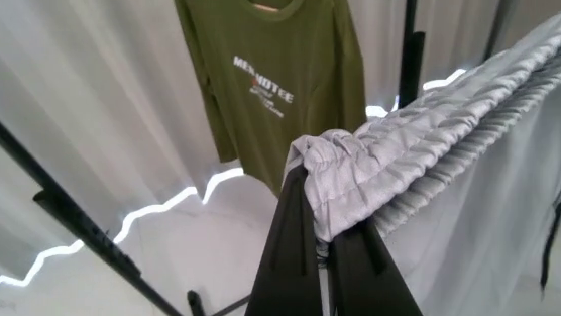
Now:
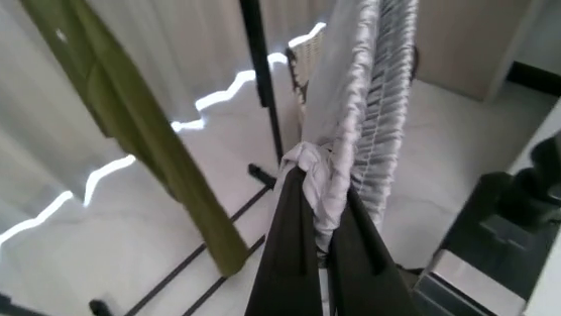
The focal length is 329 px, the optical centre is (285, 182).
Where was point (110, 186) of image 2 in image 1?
[226, 190]
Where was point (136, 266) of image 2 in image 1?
[234, 270]
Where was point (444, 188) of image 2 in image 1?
out of view
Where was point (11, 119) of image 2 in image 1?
[169, 118]
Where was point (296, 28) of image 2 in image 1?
[433, 72]
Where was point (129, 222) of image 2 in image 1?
[236, 228]
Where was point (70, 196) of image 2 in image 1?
[193, 192]
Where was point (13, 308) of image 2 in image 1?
[141, 282]
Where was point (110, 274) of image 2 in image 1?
[210, 271]
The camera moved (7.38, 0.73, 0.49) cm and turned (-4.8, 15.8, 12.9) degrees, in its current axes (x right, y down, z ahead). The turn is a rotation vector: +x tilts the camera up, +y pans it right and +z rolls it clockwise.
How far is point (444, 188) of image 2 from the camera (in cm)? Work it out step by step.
Same point in image 1: out of view, so can't triangulate
Depth ≈ 120.5 cm
